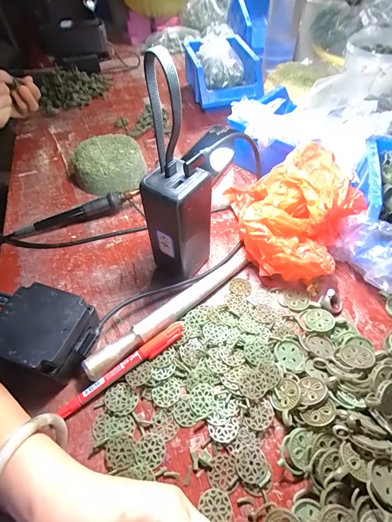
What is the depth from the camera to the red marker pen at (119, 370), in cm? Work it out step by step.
Edges: (59, 415), (183, 327)
Actual size across the line of sight ≈ 14.6 cm
Size in pixels = √((183 − 59)² + (415 − 327)²) = 152 px
Focal length ≈ 300 px
Distance = focal length × actual size / size in pixels = 300 × 14.6 / 152 = 28.8 cm
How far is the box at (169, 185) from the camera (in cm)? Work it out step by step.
Edges: (170, 54), (170, 276)
Actual size across the line of sight ≈ 21.5 cm
Size in pixels = 276 − 54 = 222 px
Distance = focal length × actual size / size in pixels = 300 × 21.5 / 222 = 29.1 cm
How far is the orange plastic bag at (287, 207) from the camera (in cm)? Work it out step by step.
Edges: (270, 170), (331, 274)
Actual size across the line of sight ≈ 14.4 cm
Size in pixels = √((331 − 270)² + (274 − 170)²) = 121 px
Distance = focal length × actual size / size in pixels = 300 × 14.4 / 121 = 35.7 cm
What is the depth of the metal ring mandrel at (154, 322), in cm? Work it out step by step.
Edges: (85, 374), (245, 253)
Actual size across the line of sight ≈ 21.8 cm
Size in pixels = √((245 − 85)² + (374 − 253)²) = 201 px
Distance = focal length × actual size / size in pixels = 300 × 21.8 / 201 = 32.5 cm
